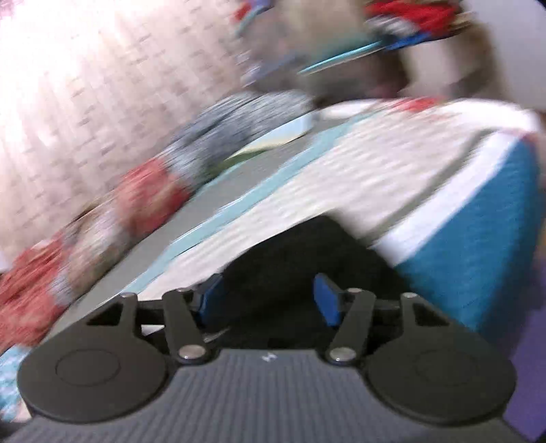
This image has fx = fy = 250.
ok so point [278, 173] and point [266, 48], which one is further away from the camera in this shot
point [266, 48]
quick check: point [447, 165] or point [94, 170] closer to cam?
point [447, 165]
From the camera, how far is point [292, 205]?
39.8 cm
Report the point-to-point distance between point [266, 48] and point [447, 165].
99.9 cm
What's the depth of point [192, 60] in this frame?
120.4 cm
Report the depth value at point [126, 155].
117.9 cm
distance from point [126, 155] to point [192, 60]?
66.8 cm
